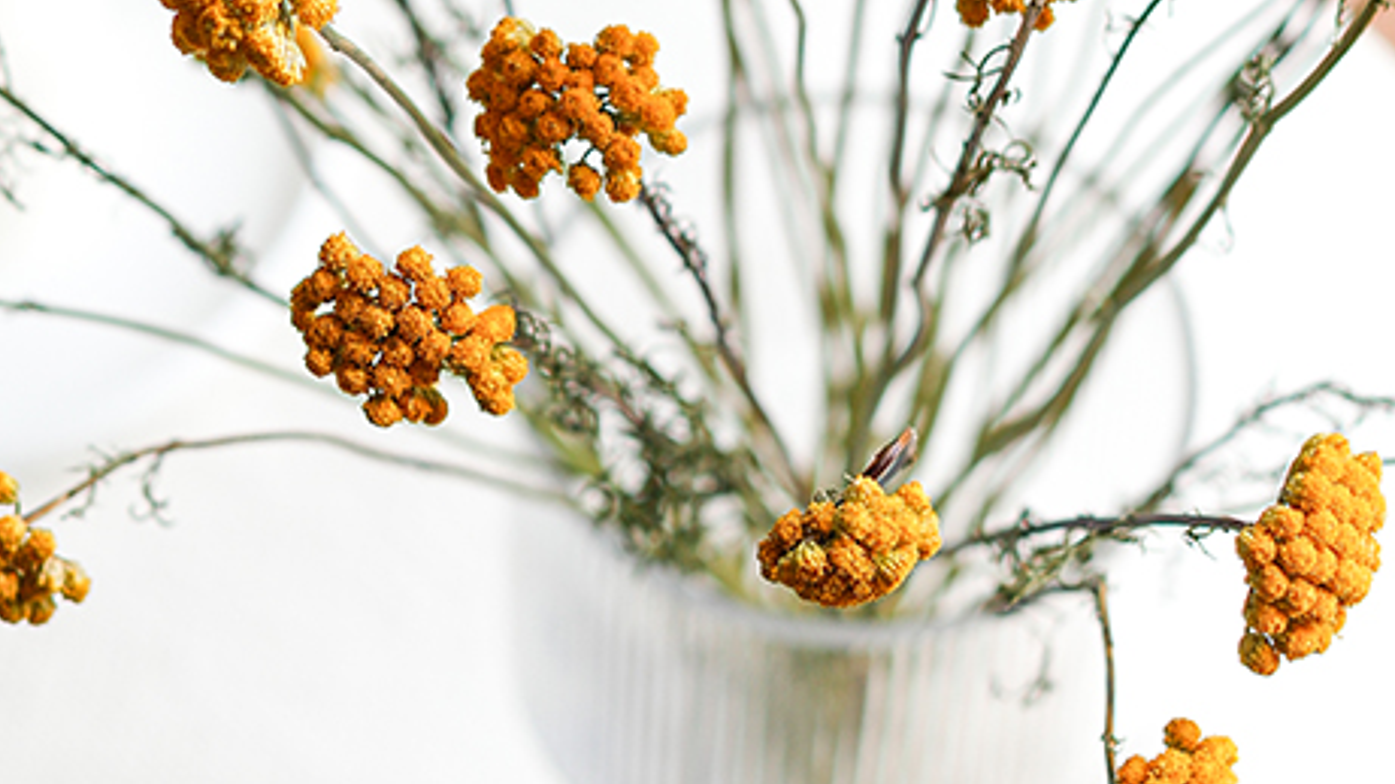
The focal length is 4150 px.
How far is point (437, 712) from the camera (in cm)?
75.4
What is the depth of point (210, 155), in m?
0.823
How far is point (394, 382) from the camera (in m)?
0.450
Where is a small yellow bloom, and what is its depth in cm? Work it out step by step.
Location: (1311, 552)
Opposite edges: (1263, 676), (1351, 446)
Size in pixels = √((1351 - 1263)² + (676 - 446)²) = 246 px
Real size ≈ 2.6 cm
Depth = focal length × real size / size in pixels = 4150 × 2.6 / 246 = 43.9 cm
